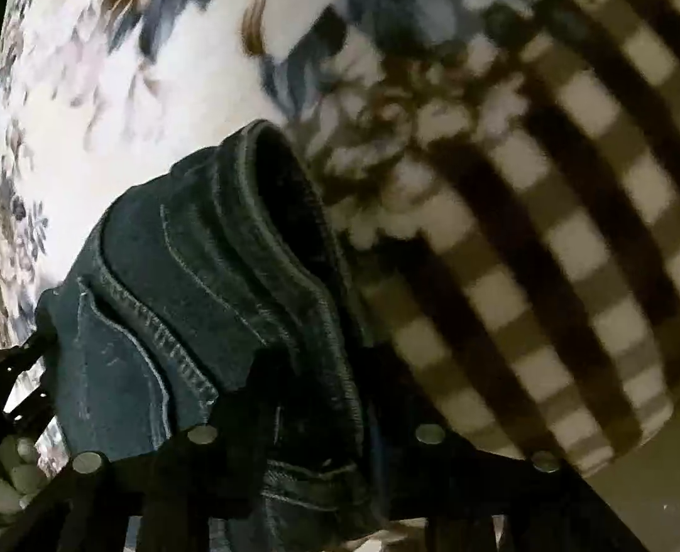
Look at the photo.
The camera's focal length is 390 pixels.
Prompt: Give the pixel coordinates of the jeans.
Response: 205,286

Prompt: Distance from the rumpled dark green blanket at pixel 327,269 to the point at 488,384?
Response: No rumpled dark green blanket in this image.

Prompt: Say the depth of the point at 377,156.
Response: Approx. 13.2 centimeters.

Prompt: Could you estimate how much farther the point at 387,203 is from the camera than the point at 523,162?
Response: Approx. 2.4 centimeters.

